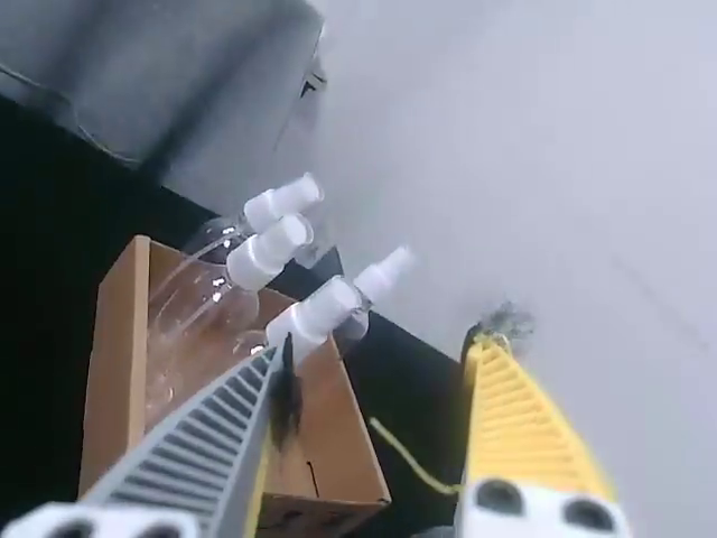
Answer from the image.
pixel x=29, y=92 vs pixel x=62, y=167 closest: pixel x=62, y=167
depth of pixel x=297, y=43: 0.543m
straight-line distance pixel x=297, y=43 to pixel x=29, y=92: 0.274m
depth excess of pixel x=368, y=214 over pixel x=37, y=321: 1.058m
range pixel x=368, y=214 to pixel x=37, y=321: 1.093m
camera-to-pixel x=44, y=492 distance: 0.223m
